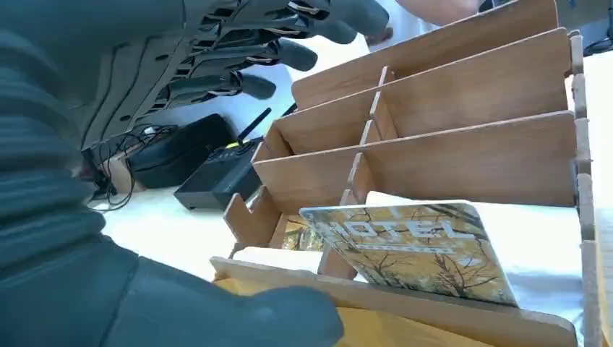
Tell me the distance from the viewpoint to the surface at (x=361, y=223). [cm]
Estimated at 9.4 cm.
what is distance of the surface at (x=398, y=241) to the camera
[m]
0.095 m.
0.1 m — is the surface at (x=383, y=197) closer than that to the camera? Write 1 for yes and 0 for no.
0
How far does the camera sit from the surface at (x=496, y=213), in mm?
Around 145 mm.
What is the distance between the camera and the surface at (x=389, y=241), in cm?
Around 9.7 cm.
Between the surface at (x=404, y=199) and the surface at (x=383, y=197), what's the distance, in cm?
About 1.2 cm, straight-line.
